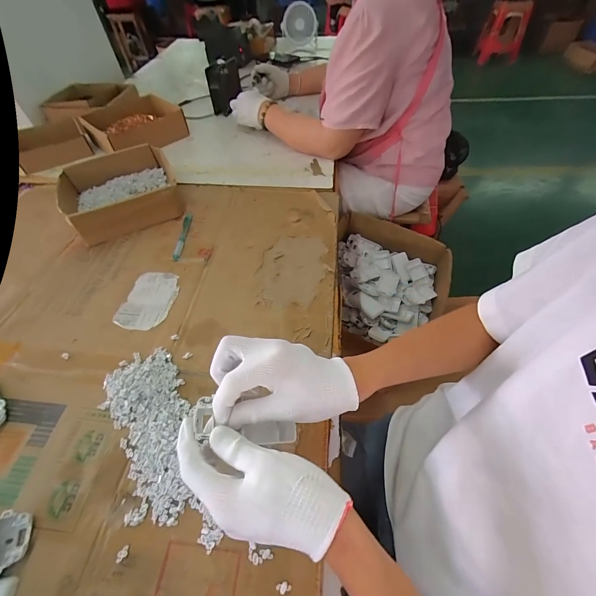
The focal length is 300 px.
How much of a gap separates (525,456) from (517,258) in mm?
238

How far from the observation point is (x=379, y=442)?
50.0 centimetres

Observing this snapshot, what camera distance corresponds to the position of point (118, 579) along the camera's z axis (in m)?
0.302

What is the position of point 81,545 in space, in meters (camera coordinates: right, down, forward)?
(-0.226, 0.258, 0.316)

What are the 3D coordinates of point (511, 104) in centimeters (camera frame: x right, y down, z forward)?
(142.6, -128.8, 202.1)

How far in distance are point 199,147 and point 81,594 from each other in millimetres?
847

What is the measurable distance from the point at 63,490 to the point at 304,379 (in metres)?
0.314

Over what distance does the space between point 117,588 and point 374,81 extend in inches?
33.71

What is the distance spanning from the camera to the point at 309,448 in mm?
367

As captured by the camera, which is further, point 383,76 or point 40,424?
point 383,76

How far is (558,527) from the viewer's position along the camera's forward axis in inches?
8.72

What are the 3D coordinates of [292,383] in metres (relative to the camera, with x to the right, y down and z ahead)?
(-0.005, 0.075, 0.266)

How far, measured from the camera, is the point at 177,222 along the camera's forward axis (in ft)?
2.012

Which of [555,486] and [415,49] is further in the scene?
[415,49]

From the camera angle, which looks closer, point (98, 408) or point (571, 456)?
point (571, 456)

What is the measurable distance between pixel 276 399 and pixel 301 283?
27.8 centimetres

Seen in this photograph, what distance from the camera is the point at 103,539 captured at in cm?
31.8

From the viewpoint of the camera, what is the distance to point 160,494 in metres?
0.338

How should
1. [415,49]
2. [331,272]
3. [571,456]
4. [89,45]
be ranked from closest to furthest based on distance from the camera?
1. [571,456]
2. [331,272]
3. [415,49]
4. [89,45]

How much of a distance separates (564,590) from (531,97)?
273.7 cm

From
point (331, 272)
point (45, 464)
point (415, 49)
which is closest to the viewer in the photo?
point (45, 464)

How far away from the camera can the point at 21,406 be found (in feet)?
1.310

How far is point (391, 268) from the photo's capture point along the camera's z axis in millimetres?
786
